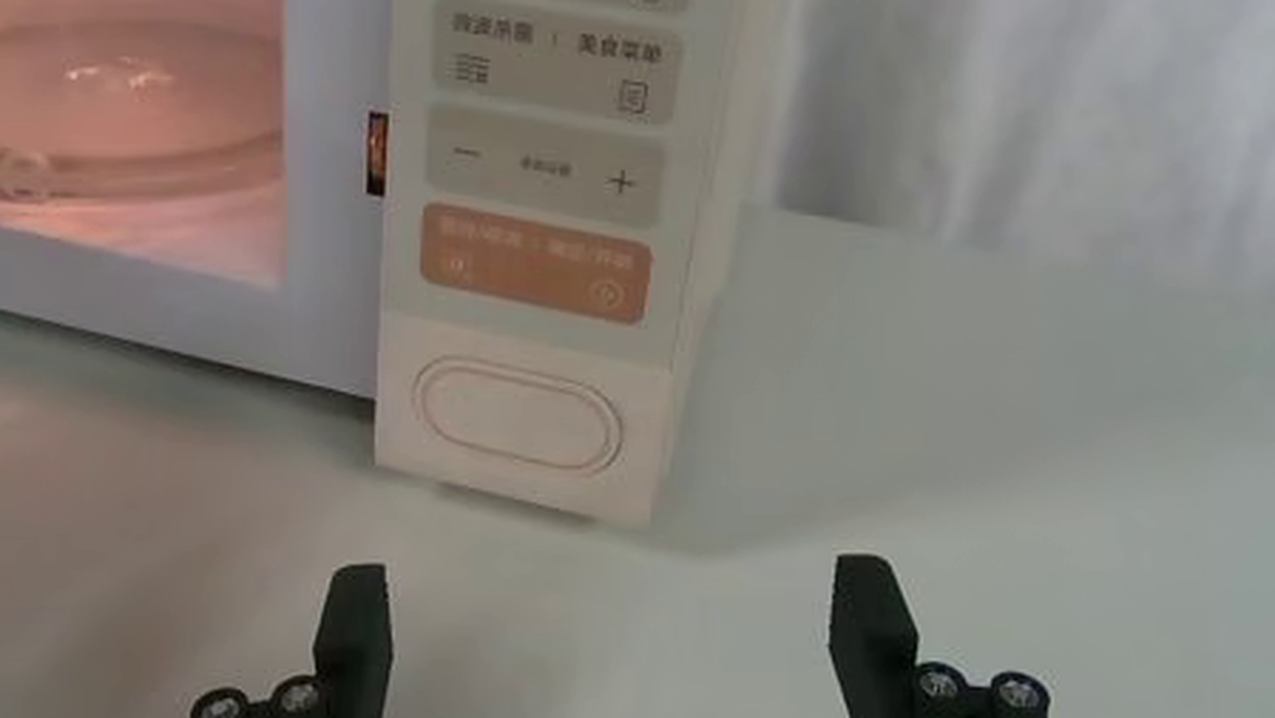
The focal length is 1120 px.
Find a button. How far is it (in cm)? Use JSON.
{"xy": [486, 407], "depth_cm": 30.5}
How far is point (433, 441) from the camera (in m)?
0.314
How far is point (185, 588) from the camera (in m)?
0.290
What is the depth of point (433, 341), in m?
0.300
